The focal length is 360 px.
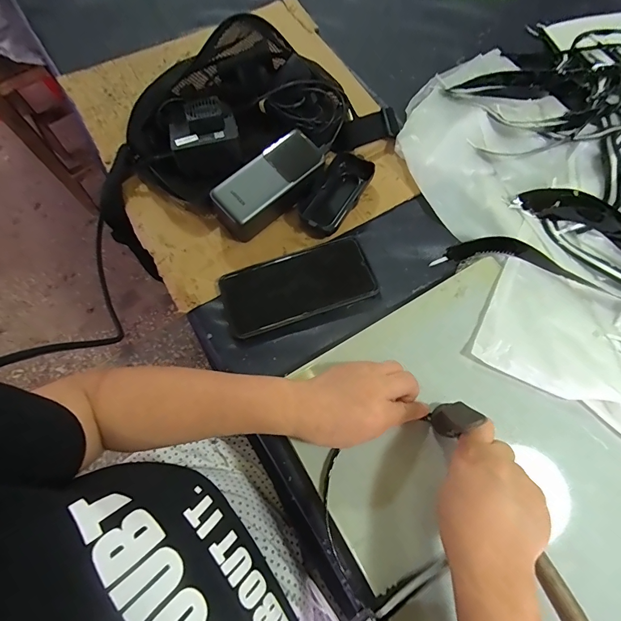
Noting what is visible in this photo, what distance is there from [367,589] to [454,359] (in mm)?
211

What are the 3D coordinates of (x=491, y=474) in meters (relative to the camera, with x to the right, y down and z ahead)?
(0.124, 0.113, 0.245)

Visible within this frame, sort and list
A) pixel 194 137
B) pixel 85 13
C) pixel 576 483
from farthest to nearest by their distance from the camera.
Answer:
1. pixel 85 13
2. pixel 194 137
3. pixel 576 483

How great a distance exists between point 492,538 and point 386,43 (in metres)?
0.631

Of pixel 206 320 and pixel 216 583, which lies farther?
pixel 206 320

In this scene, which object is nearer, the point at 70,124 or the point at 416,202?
the point at 416,202

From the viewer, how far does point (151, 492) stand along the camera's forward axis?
24.3cm

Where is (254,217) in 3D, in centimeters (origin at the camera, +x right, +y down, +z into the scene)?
(-6.0, -10.0, 38.5)

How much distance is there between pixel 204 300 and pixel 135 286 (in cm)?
101.6

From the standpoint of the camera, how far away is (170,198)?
44.5 cm

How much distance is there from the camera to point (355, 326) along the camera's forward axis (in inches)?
15.13

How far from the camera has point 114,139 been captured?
18.94 inches

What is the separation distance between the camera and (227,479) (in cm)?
41.0

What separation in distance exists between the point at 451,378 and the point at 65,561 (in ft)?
1.020

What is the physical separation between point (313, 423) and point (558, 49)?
638 mm

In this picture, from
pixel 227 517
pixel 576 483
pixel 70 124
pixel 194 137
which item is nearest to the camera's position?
pixel 227 517

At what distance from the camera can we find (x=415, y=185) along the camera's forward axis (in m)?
0.447

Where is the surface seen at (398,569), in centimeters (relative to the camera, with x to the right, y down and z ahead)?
(7.2, 21.0, 29.0)

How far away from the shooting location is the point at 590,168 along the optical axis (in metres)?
0.443

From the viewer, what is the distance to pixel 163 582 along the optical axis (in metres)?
0.203

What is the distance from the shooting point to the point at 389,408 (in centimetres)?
28.9

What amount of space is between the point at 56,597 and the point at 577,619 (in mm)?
298

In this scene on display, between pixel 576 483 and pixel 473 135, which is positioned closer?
pixel 576 483
